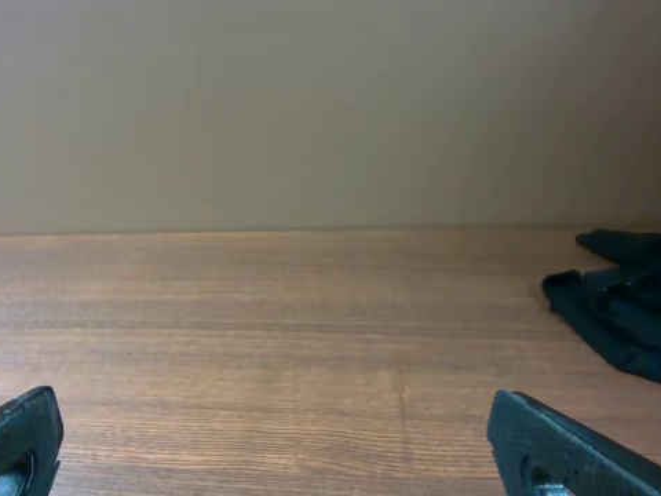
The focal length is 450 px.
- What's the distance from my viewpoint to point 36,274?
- 51.5 cm.
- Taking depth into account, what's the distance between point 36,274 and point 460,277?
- 50.7 cm.
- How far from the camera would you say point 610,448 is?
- 7.2 cm.
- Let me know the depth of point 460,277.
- 51.7 cm.
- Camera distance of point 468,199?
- 62.5 cm.
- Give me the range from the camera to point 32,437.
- 7.8 cm.
